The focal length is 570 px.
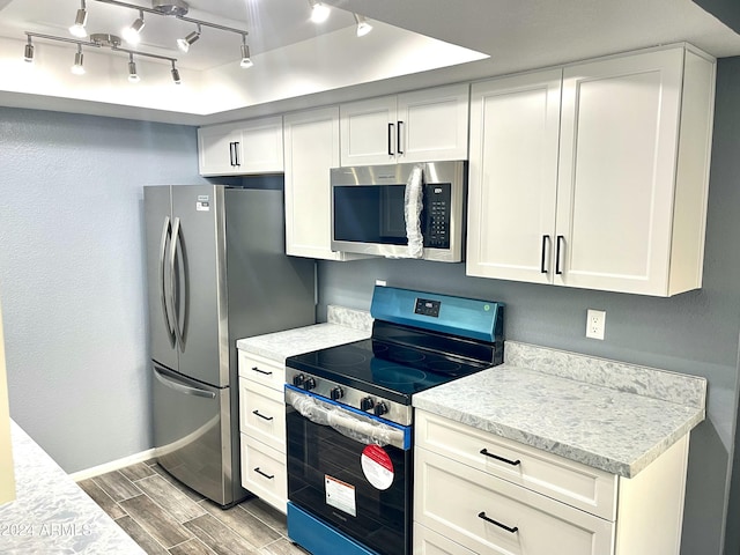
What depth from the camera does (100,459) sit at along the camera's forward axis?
11.6 ft

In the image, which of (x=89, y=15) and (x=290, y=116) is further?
(x=290, y=116)

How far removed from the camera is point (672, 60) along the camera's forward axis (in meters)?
1.77

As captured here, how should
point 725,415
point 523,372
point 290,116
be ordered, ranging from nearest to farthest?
point 725,415 → point 523,372 → point 290,116

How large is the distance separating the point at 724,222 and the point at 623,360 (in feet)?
2.03

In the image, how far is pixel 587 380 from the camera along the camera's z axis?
2.33 meters

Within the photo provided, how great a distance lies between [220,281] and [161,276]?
56 cm

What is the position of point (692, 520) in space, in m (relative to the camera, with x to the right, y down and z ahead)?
(1.20, 0.91, 2.13)

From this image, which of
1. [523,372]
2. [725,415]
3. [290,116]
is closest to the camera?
[725,415]

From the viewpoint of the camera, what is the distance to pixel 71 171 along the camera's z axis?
325 centimetres

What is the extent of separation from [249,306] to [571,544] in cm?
197

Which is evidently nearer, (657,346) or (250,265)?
(657,346)

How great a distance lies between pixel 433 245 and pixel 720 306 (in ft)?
3.54

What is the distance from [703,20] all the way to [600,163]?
1.74 feet

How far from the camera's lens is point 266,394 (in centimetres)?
292

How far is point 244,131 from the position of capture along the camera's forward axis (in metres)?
3.38

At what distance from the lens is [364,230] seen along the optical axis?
2713 millimetres

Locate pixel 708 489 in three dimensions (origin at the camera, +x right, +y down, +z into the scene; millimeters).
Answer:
(1230, 772, 2082)

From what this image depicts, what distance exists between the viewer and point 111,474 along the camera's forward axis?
353cm

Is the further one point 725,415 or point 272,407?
point 272,407

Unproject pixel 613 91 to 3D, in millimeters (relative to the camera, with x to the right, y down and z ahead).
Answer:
(814, -621, 1915)

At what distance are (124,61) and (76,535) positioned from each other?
2550mm

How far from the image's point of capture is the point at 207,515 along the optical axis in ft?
10.1
